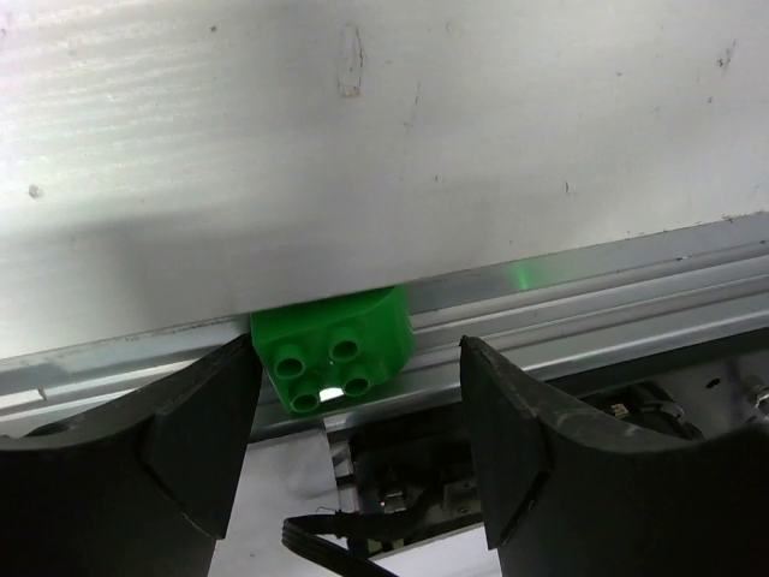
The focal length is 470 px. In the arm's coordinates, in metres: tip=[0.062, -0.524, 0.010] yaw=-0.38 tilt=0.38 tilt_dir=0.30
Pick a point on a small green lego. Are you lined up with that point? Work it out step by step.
Small green lego: pixel (349, 343)
Spot straight below the gripper: (358, 346)
Error right in the picture ≈ -0.006 m
Error up in the picture ≈ 0.012 m
Picture right, in the arm's axes = (cos(yaw), sin(yaw)) = (cos(-0.38), sin(-0.38)) = (0.929, -0.371)
Picture up, in the arm's axes = (-sin(yaw), cos(yaw)) = (0.371, 0.929)
Move = error right × picture right + error up × picture up = -0.006 × (0.929, -0.371) + 0.012 × (0.371, 0.929) = (-0.001, 0.013) m
Target = tip + move = (0.062, -0.524) + (-0.001, 0.013) = (0.061, -0.511) m
Distance to move = √((-0.001)² + 0.013²) = 0.013 m
Lined up (within 0.02 m)? 0.013 < 0.02, so yes
